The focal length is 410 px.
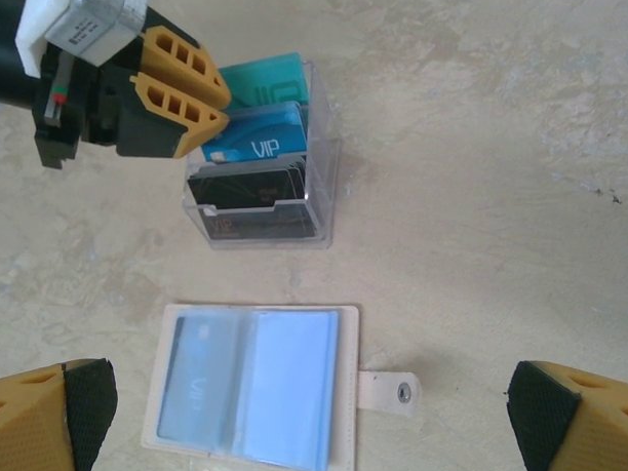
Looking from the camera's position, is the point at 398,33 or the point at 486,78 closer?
the point at 486,78

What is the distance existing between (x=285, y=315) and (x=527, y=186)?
0.599ft

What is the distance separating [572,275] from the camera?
0.768 feet

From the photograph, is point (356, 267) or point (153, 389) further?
point (153, 389)

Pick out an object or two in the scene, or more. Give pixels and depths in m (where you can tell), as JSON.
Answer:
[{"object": "card holder", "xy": [288, 384], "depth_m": 0.268}, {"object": "clear plastic tray", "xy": [327, 159]}]

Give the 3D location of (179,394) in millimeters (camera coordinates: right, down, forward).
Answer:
(-100, 118, 298)

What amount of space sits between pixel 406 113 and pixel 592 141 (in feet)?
0.405

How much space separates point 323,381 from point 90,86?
21.6 cm

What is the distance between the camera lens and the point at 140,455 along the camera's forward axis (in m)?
0.296

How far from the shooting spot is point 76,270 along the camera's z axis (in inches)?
15.32

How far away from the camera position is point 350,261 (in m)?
0.288

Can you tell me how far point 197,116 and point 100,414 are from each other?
0.188 m

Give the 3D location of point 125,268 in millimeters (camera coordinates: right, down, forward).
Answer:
(-172, 30, 366)

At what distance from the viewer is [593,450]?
0.225 ft

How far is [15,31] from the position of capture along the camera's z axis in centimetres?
19.3

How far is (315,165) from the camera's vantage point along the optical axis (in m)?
0.277

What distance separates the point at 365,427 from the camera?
24.6 centimetres

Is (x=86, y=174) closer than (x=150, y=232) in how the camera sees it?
No
